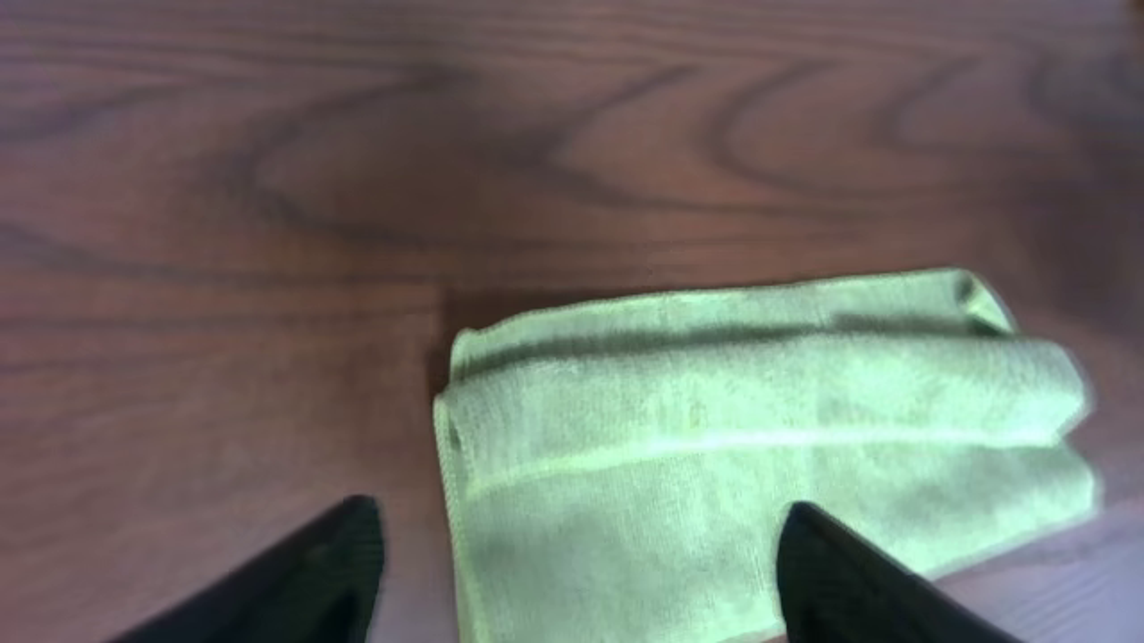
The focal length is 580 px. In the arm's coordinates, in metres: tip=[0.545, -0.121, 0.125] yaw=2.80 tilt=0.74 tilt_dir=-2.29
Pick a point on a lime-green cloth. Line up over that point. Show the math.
Lime-green cloth: at (649, 417)
Spot straight below the gripper: (467, 489)
Error right in the picture ≈ 0.068 m
Error up in the picture ≈ 0.027 m
Picture right, in the arm's axes = (cos(yaw), sin(yaw)) = (cos(2.80), sin(2.80)) = (-0.942, 0.335)
Picture up, in the arm's axes = (-sin(yaw), cos(yaw)) = (-0.335, -0.942)
Move = error right × picture right + error up × picture up = 0.068 × (-0.942, 0.335) + 0.027 × (-0.335, -0.942) = (-0.073, -0.003) m
New position = tip + move = (0.545, -0.121) + (-0.073, -0.003) = (0.472, -0.124) m
Length of the move = √((-0.073)² + (-0.003)²) = 0.073 m
Lined up to begin with (within 0.02 m)? 0.073 ≥ 0.02, so no
